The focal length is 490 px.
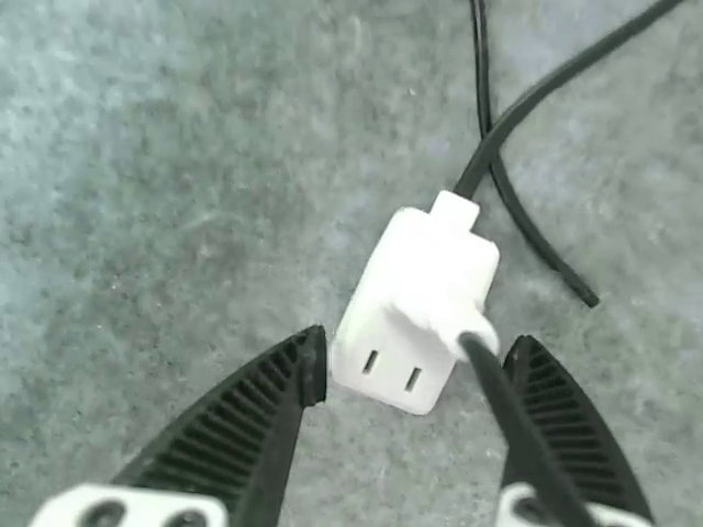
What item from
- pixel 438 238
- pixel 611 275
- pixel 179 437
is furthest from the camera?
pixel 611 275

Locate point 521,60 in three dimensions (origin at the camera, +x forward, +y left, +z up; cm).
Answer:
(13.5, -4.3, 5.5)

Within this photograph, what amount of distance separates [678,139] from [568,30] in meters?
0.043

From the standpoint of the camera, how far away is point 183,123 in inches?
5.43

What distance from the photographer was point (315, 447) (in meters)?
0.153

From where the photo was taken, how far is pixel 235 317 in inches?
5.76

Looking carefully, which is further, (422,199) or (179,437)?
(422,199)

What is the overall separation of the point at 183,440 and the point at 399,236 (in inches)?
2.65

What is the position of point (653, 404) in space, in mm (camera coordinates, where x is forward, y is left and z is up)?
(149, -87, -42)

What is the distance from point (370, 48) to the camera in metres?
0.134

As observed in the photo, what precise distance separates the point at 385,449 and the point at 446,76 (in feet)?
0.363

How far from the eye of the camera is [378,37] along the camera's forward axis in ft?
0.439

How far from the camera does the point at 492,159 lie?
137mm

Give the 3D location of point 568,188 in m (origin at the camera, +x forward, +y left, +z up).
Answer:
(0.139, -0.058, 0.021)

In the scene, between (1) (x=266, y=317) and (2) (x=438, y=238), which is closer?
(2) (x=438, y=238)

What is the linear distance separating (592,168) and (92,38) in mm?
142

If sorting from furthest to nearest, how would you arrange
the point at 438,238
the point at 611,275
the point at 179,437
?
1. the point at 611,275
2. the point at 438,238
3. the point at 179,437

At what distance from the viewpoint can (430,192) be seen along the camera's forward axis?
0.140m

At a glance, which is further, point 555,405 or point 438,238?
point 438,238

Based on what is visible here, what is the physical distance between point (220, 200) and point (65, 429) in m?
0.086

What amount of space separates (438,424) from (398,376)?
0.111 ft

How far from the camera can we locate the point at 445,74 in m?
0.135

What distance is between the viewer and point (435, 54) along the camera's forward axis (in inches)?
5.29
